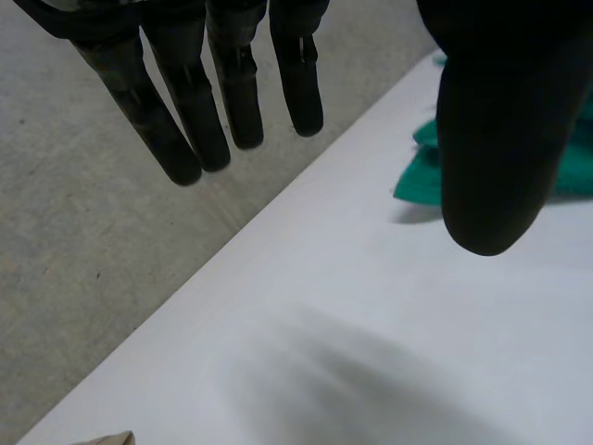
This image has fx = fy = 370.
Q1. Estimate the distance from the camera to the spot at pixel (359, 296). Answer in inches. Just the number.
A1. 12.3

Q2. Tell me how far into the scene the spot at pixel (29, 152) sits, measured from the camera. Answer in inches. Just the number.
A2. 18.9

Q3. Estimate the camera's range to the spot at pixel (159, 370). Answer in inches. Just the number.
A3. 16.2

